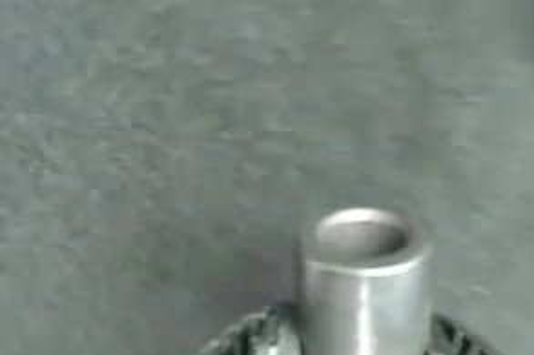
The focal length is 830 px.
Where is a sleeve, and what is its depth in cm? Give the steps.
Position in the image: (363, 301)
Edges: (305, 342), (427, 342)
Size in the image = 427 - 305 = 122 px
Physical size ≈ 1.8 cm
Distance from the camera = focal length · physical size / size in the image = 830 · 1.8 / 122 = 12.2 cm
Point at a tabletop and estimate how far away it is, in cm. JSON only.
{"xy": [71, 53], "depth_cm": 14.6}
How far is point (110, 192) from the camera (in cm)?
15.4
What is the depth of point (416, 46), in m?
0.143
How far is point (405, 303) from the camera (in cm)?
11.7
